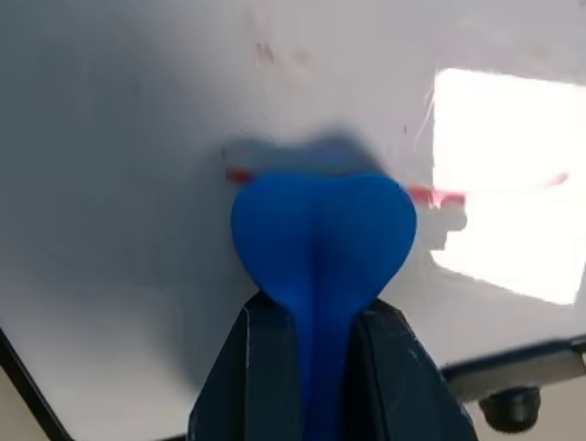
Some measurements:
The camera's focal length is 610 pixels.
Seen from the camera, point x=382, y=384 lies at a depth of 9.2 centimeters.
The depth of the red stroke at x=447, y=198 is 13.6 centimeters.
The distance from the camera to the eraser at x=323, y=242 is 11.1 centimeters.
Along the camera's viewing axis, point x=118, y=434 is 14.7 centimeters out.
